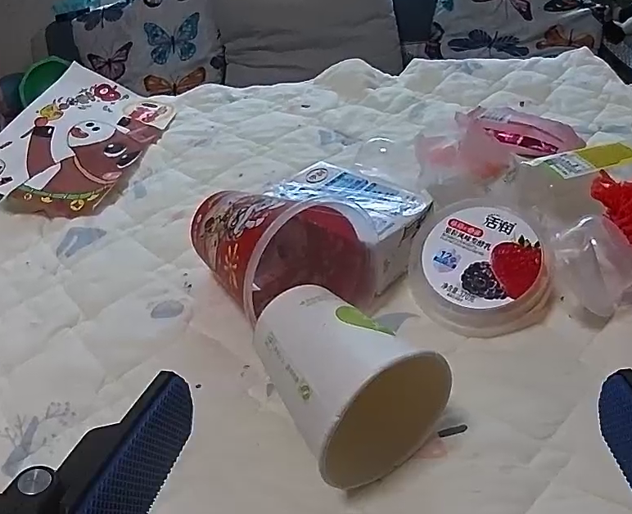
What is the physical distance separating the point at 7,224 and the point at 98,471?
49.1 centimetres

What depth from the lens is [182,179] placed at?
496 mm

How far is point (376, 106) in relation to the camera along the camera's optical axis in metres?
0.582

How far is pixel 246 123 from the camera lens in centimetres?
58.2

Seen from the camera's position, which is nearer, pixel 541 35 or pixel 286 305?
pixel 286 305

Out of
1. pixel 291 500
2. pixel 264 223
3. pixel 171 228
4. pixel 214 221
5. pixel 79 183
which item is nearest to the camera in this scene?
pixel 291 500

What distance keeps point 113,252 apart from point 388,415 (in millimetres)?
295

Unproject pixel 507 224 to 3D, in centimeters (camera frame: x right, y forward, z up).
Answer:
(12.1, 30.4, 2.0)

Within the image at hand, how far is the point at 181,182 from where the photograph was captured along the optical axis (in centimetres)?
49.3

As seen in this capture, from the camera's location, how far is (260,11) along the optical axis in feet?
5.033

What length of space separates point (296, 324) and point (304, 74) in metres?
1.484

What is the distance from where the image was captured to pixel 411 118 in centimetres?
54.6

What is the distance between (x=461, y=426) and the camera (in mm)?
240

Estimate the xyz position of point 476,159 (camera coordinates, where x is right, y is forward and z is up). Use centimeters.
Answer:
(12.0, 36.2, 7.4)

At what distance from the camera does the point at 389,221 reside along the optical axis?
0.314m

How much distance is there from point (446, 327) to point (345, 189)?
0.121 metres

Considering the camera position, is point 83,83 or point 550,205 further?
point 83,83

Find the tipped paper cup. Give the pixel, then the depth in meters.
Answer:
[348, 390], 0.190 meters
